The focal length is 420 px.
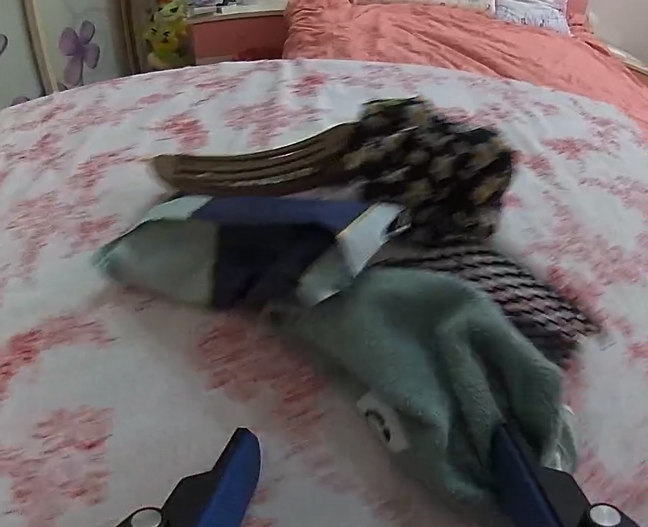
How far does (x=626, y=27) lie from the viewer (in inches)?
72.14

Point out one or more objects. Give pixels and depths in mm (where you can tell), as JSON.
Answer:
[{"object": "dark floral cloth", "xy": [441, 160], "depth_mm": 146}, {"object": "sheet", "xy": [1, 291]}, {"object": "green fleece cloth", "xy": [448, 359], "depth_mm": 112}]

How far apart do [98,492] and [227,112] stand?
0.235 metres

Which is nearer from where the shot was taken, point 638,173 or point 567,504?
point 567,504

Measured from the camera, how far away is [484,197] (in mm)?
154

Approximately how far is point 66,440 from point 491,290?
0.162 m

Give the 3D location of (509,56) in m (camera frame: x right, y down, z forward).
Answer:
(0.601, -0.734, 1.236)

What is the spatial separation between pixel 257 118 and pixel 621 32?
9.142 feet

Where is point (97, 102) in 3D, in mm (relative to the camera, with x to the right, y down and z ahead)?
(-192, -140, 304)

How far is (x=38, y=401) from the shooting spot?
0.418ft

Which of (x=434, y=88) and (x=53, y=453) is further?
(x=434, y=88)

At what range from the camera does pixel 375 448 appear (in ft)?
0.395

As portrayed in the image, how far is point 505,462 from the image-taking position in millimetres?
93

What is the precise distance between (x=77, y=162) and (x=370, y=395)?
0.771 feet

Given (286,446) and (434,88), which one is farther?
(434,88)

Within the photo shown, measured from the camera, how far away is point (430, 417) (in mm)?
105

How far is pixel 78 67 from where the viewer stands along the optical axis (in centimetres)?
140.9

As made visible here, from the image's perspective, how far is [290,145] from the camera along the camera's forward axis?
0.216m
